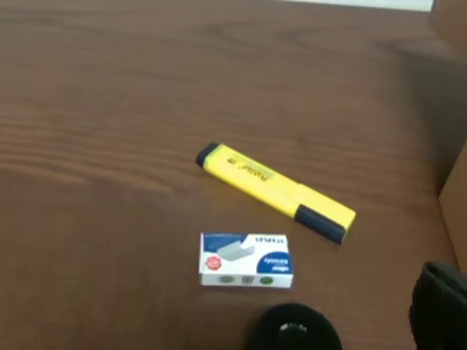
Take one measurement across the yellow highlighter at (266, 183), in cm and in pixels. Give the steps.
True size ≈ 11.4 cm
Opposite edges: (204, 149), (348, 229)
Size in the image = √((348 − 204)² + (229 − 149)²) = 165 px
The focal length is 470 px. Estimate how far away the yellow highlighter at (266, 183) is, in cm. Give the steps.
Distance from the camera = focal length × true size / size in the image = 470 × 11.4 / 165 = 32.5 cm
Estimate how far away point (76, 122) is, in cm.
39.0
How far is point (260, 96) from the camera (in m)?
0.43
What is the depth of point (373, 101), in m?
0.43
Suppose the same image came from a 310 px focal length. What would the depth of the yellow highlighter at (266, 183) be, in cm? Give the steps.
Distance from the camera = focal length × true size / size in the image = 310 × 11.4 / 165 = 21.4 cm
